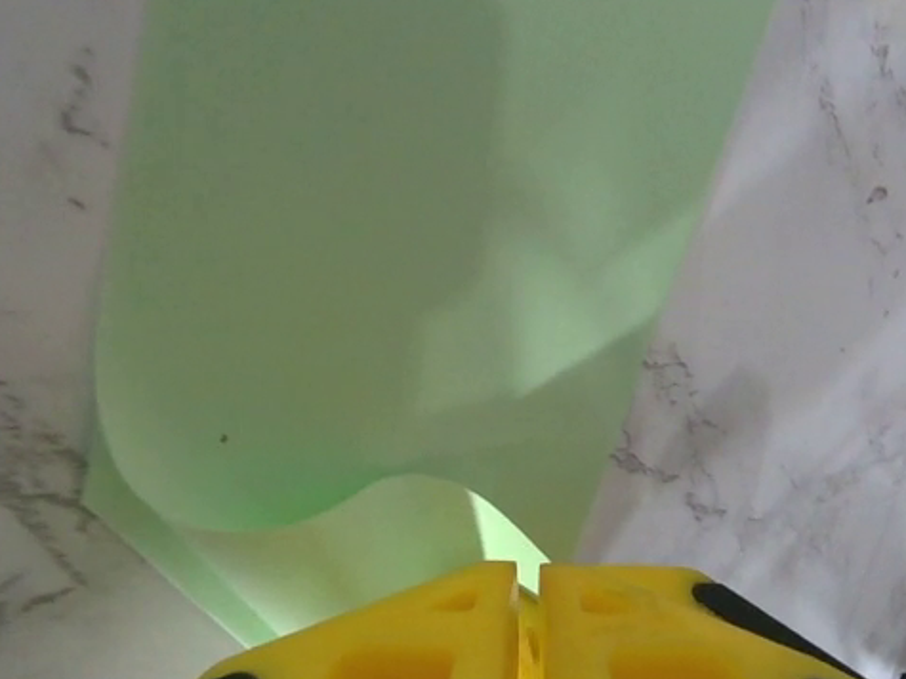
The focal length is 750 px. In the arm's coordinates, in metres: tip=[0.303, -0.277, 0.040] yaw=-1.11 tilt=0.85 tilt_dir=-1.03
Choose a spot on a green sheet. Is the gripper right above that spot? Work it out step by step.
Green sheet: pixel (424, 138)
Going straight down, the gripper lands at: (385, 508)
Error right in the image ≈ 0.012 m
Error up in the image ≈ 0.053 m
Image right, in the arm's axes = (cos(yaw), sin(yaw)) = (cos(-1.11), sin(-1.11)) = (0.445, -0.896)
Image up, in the arm's axes = (-sin(yaw), cos(yaw)) = (0.896, 0.445)
Move = error right * image right + error up * image up = 0.012 * (0.445, -0.896) + 0.053 * (0.896, 0.445) = (0.053, 0.013) m
Goal = tip + move = (0.303, -0.277) + (0.053, 0.013) = (0.356, -0.264) m
Length of the move = sqrt(0.053^2 + 0.013^2) = 0.055 m
Lined up (within 0.02 m)? 0.055 >= 0.02, so no
